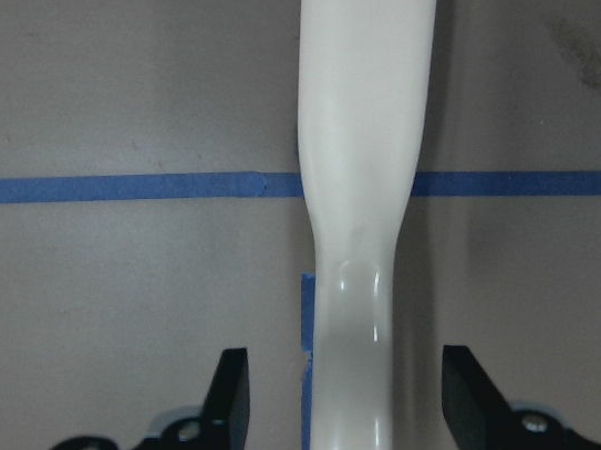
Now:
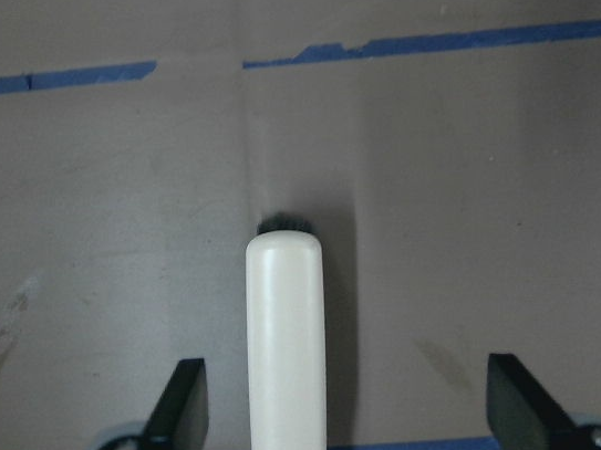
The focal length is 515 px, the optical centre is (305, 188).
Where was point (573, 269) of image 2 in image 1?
out of view
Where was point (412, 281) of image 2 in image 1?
out of view
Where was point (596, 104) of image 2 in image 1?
out of view
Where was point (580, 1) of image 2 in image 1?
out of view
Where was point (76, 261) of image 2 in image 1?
out of view
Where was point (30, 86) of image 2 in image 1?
out of view
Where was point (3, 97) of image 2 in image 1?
out of view
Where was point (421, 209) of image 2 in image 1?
out of view
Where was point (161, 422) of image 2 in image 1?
on the gripper
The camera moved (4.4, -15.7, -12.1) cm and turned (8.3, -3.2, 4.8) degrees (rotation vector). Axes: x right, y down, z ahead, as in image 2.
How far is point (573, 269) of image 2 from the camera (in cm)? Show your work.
In image 1: out of view, so can't triangulate
Depth ≈ 31.9 cm
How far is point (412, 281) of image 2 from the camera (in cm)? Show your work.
In image 1: out of view, so can't triangulate
Depth ≈ 32.2 cm
